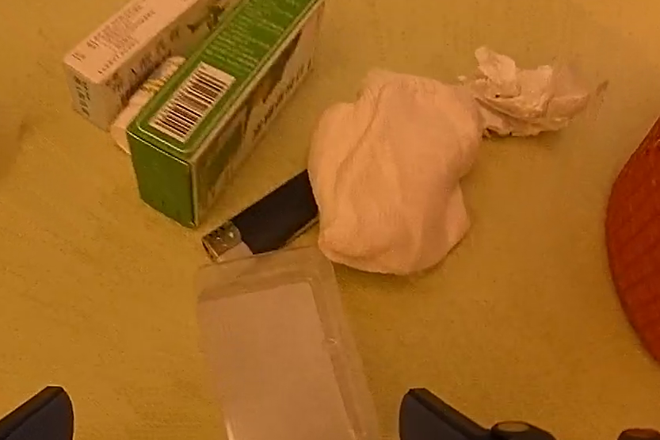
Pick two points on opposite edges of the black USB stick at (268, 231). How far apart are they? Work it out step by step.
Physical span ≈ 2.3 cm
Edge pixels: (251, 205), (280, 249)
Span in pixels = sqrt((280 - 251)^2 + (249 - 205)^2) = 53 px
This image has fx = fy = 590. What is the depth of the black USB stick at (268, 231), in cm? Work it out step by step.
Depth = focal length * physical span / span in pixels = 590 * 2.3 / 53 = 25.6 cm
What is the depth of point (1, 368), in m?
0.233
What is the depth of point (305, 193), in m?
0.253
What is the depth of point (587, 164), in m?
0.279
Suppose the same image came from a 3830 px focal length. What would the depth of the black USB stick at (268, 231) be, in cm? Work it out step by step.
Depth = focal length * physical span / span in pixels = 3830 * 2.3 / 53 = 166.2 cm
